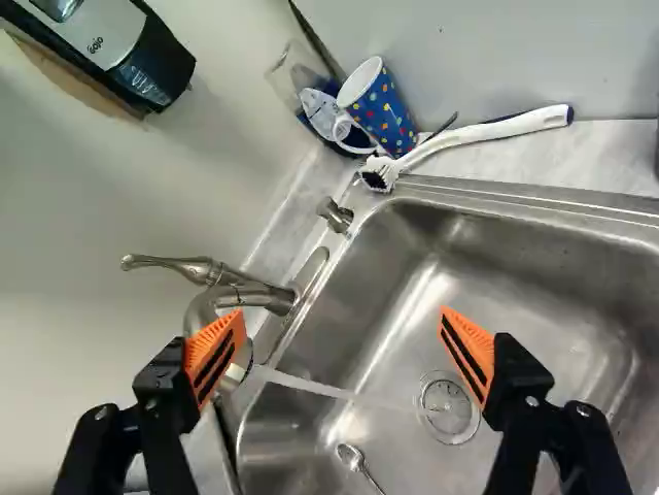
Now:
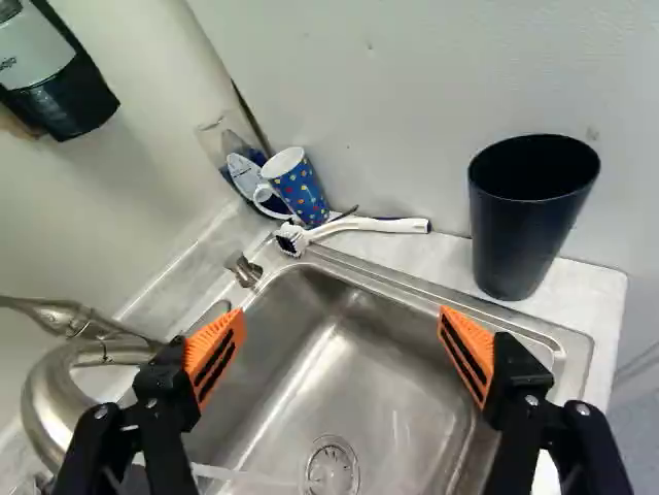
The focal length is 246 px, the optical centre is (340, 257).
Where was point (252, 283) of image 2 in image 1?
[345, 227]
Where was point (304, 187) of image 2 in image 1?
[386, 106]
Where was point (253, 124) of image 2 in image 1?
[318, 47]
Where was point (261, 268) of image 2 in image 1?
[351, 211]
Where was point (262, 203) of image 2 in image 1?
[342, 141]
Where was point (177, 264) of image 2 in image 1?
[276, 218]
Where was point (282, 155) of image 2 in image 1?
[358, 71]
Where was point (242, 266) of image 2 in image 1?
[333, 211]
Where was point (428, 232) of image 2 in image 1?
[569, 123]
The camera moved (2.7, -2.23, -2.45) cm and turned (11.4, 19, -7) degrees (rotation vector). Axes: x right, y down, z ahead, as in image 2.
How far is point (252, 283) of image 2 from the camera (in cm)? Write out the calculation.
Match in image 1: (345, 227)
Lens distortion: small
Without the rotation = (345, 227) rotated by (-11.4, -19, 7) degrees = (262, 272)
Parallax in y = 272 - 283 = -11 px
Pixels from centre = 272 - 257 = 15 px
Depth = (focal length * move down - pixels from centre * move ahead) / parallax = (246 * (-2.23) - 15 * (-2.45)) / (-11) = (-548.58 - (-36.75)) / (-11) = -511.83 / (-11) = 46.5 cm
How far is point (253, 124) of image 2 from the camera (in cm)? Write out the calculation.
Match in image 1: (318, 47)
Lens distortion: small
Without the rotation = (318, 47) rotated by (-11.4, -19, 7) degrees = (262, 104)
Parallax in y = 104 - 124 = -20 px
Pixels from centre = 104 - 257 = -153 px
Depth = (focal length * move down - pixels from centre * move ahead) / parallax = (246 * (-2.23) - (-153) * (-2.45)) / (-20) = (-548.58 - 374.85) / (-20) = -923.43 / (-20) = 46.2 cm
